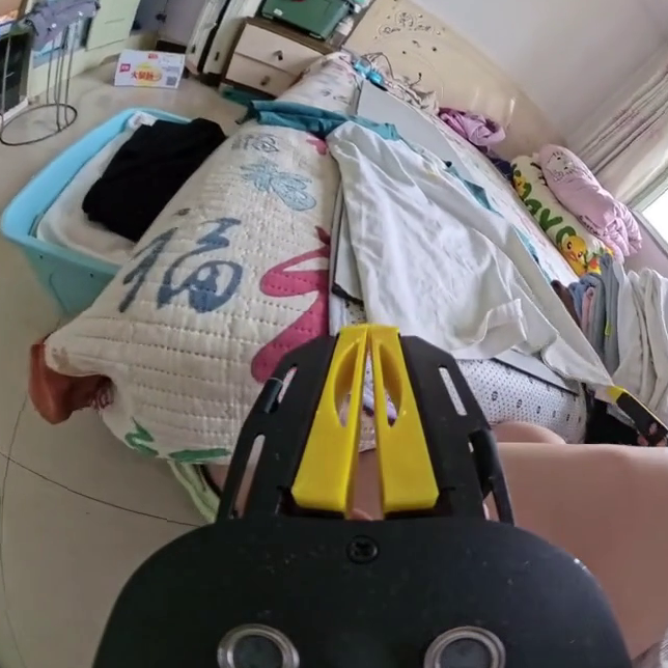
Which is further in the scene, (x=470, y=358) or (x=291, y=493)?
(x=470, y=358)

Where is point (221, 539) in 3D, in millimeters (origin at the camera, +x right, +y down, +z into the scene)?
(-24, 42, 50)

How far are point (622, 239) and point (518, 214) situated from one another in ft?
2.548

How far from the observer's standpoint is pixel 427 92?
134.6cm

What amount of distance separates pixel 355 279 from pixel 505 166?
2.091m

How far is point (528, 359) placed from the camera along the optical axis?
1.016 feet

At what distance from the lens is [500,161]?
1.617 m

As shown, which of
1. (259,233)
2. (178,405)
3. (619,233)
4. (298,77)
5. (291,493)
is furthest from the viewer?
(298,77)

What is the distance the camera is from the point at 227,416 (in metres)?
0.178

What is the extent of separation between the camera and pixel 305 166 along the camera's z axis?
0.322 metres

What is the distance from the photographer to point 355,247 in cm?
25.1

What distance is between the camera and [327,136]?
40.0 cm

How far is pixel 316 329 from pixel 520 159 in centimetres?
213.9

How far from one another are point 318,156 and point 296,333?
292mm

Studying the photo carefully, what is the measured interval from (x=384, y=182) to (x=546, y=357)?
0.325 m

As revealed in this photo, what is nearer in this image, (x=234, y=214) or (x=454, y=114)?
(x=234, y=214)

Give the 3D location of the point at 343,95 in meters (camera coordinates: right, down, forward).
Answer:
(0.010, -0.728, 0.716)

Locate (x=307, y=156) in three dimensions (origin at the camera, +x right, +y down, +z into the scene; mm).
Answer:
(-40, -233, 343)

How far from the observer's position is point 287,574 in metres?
0.044

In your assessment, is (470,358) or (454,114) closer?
(470,358)

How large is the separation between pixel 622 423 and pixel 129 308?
2.272 feet

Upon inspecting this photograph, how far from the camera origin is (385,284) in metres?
0.241

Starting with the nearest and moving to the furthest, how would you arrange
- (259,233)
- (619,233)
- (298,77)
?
(259,233) → (619,233) → (298,77)
